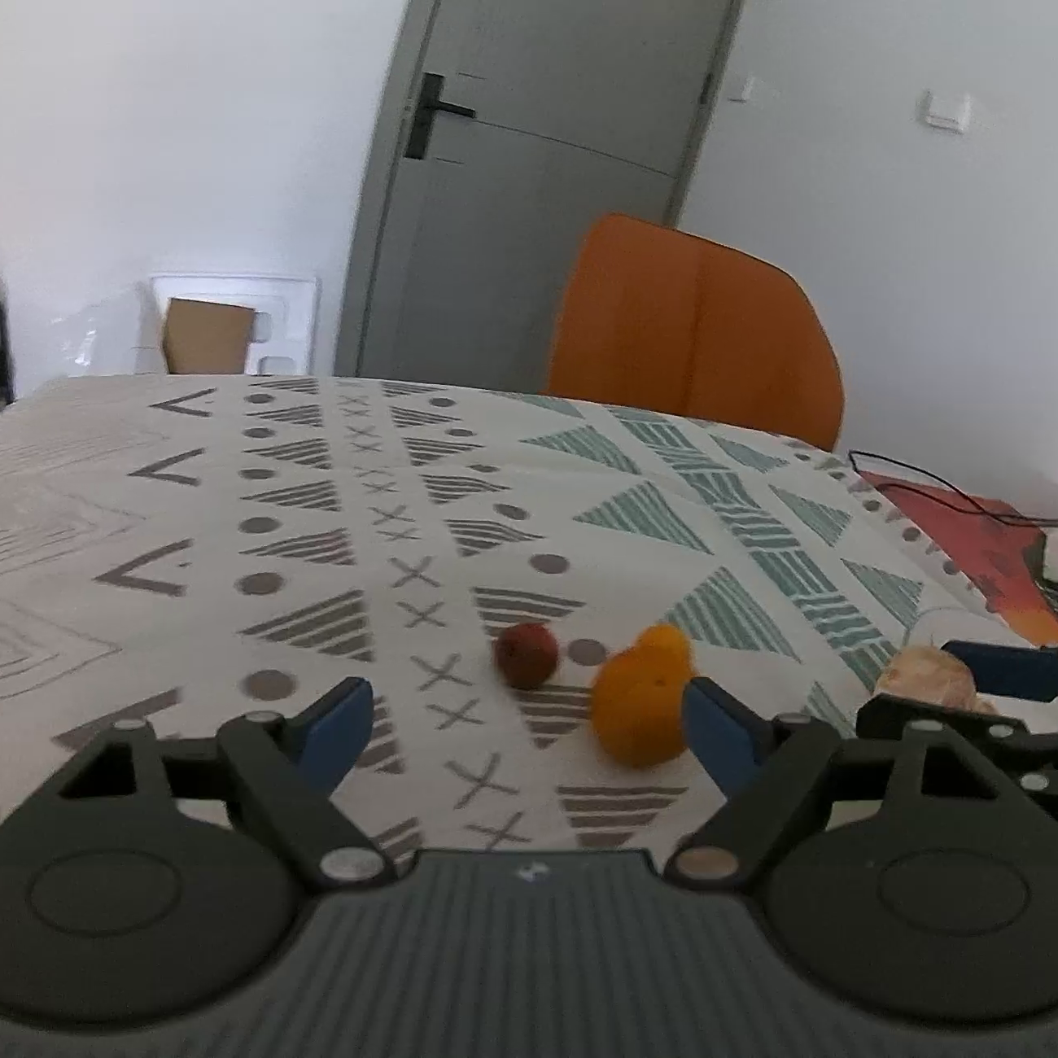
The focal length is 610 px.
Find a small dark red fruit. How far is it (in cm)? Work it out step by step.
Position in the image: (526, 652)
Endpoints: (500, 670), (555, 638)
Apparent size = sqrt((555 - 500)^2 + (670 - 638)^2) = 64 px
True size ≈ 2.3 cm
Depth = focal length * true size / apparent size = 610 * 2.3 / 64 = 21.9 cm
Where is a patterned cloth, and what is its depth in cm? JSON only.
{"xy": [177, 553], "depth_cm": 22.7}
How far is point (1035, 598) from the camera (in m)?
0.46
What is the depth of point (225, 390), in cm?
35.9
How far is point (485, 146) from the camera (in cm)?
131.2
